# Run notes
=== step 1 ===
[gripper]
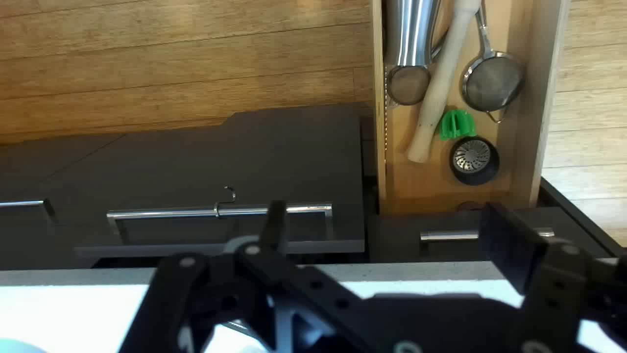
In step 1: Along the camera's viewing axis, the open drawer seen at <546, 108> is 21.3 inches out.
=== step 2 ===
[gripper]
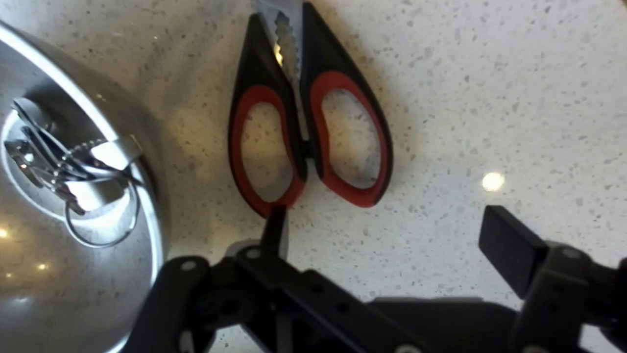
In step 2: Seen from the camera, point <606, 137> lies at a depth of 7.6 inches.
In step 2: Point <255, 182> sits 8.6 inches from the camera.
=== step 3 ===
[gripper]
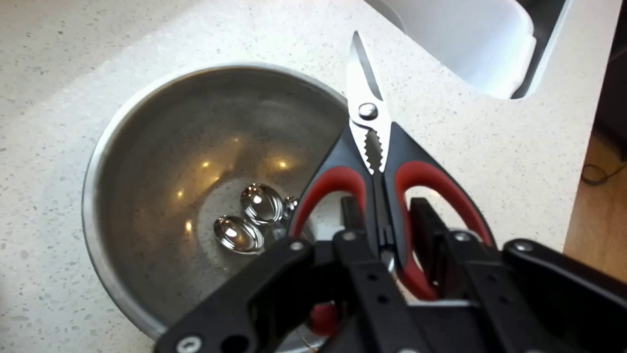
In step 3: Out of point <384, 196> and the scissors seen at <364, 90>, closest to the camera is point <384, 196>.
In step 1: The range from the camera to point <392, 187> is 27.9 inches.
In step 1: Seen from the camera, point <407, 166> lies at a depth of 27.0 inches.
